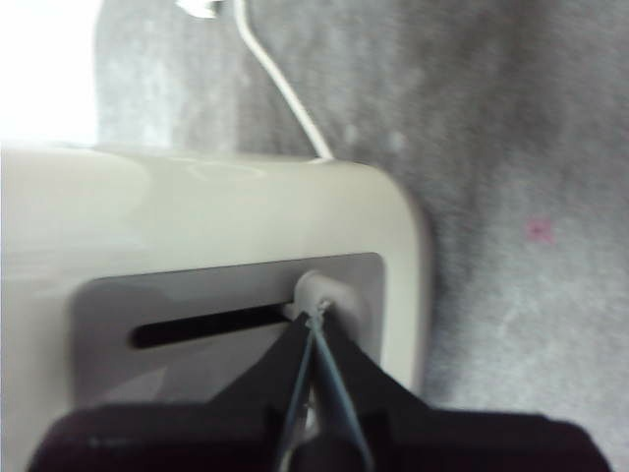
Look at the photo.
| the spot at (x=415, y=21) depth from viewpoint | 213 mm |
| distance camera to the spot at (x=26, y=449) | 110 mm |
| the spot at (x=415, y=21) ↔ the spot at (x=508, y=251) distance | 118 mm |
| distance camera to the spot at (x=595, y=129) | 152 mm |
| camera range gap the spot at (x=181, y=60) over the spot at (x=508, y=251) | 304 mm |
